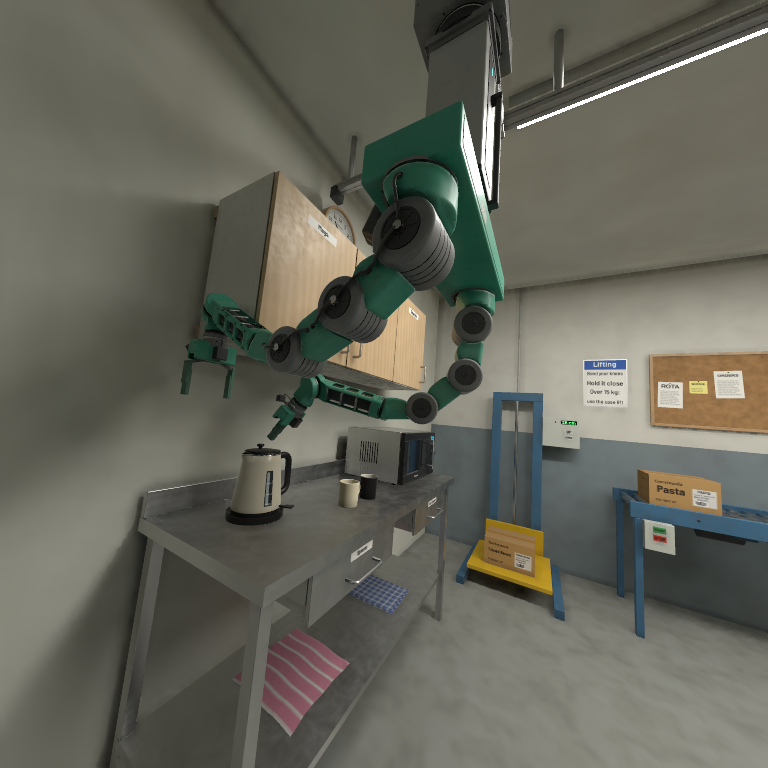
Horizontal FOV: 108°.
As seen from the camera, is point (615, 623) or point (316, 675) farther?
point (615, 623)

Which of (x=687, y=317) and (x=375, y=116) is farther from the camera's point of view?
(x=687, y=317)

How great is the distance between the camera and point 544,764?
3.435 feet

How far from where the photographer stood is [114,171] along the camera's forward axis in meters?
0.810

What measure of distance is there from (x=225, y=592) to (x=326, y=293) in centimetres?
128.9

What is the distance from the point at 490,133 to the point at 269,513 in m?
1.270

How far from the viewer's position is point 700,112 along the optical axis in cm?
125.2

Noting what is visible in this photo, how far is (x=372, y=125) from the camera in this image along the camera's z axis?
4.672 ft

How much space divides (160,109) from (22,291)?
725mm

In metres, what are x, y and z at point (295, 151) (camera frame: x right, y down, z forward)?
(-0.445, -1.170, 1.399)

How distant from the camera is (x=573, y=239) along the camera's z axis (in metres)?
2.151

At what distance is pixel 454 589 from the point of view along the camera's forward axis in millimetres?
2090

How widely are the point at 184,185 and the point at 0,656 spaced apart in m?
1.382

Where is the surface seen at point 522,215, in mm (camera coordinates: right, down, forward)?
(971, -1181, 1949)

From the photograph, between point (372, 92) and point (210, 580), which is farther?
point (372, 92)

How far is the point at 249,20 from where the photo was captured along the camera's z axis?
42.19 inches

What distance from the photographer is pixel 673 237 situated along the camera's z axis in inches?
80.42

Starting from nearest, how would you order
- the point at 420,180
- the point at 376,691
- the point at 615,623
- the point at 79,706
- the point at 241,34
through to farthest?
1. the point at 420,180
2. the point at 79,706
3. the point at 241,34
4. the point at 376,691
5. the point at 615,623

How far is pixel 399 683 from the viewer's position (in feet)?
4.326

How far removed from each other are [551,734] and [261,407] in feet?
6.026

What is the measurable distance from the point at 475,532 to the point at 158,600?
8.800 feet

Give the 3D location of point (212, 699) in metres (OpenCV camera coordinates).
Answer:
(-0.569, 1.046, 0.922)

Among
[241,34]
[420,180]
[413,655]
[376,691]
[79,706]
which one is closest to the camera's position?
[420,180]
